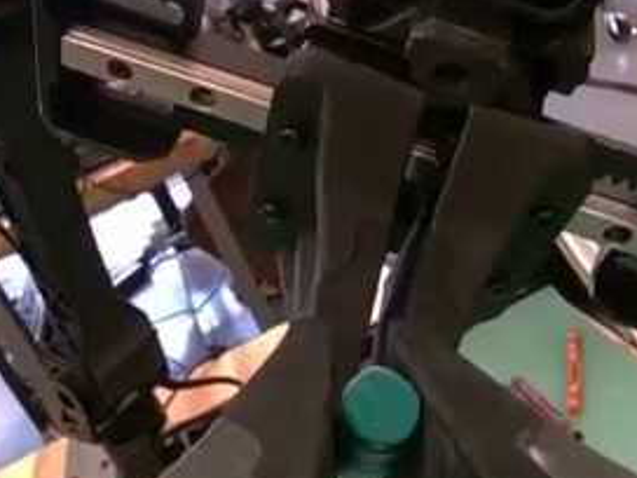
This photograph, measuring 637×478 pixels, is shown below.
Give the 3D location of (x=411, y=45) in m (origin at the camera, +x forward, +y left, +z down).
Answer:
(0.176, -0.021, -0.045)

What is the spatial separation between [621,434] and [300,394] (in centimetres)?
45.1

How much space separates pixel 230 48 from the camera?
0.639 feet

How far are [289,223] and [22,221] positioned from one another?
0.334 metres

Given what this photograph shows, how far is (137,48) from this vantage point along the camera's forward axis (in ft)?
0.614

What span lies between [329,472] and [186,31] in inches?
5.37

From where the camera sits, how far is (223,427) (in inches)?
2.91

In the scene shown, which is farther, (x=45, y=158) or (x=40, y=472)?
(x=40, y=472)

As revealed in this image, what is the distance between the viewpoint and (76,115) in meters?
0.202

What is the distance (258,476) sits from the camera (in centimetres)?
6.4

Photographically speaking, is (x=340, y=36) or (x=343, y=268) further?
(x=340, y=36)

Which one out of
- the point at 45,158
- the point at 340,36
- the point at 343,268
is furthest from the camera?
the point at 45,158

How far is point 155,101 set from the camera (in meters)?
0.206

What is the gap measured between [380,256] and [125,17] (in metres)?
0.090

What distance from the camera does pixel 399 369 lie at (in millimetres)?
100

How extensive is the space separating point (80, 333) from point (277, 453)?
479 mm

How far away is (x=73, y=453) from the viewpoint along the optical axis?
0.645m

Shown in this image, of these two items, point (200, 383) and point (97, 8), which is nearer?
point (97, 8)

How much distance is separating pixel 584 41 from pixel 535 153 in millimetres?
39

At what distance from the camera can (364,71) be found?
0.167m

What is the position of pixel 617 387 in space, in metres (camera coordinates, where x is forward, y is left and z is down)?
(0.516, -0.200, 0.100)

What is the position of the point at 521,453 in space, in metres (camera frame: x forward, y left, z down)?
(0.069, -0.018, 0.019)

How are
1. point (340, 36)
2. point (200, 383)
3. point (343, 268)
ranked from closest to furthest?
point (343, 268), point (340, 36), point (200, 383)
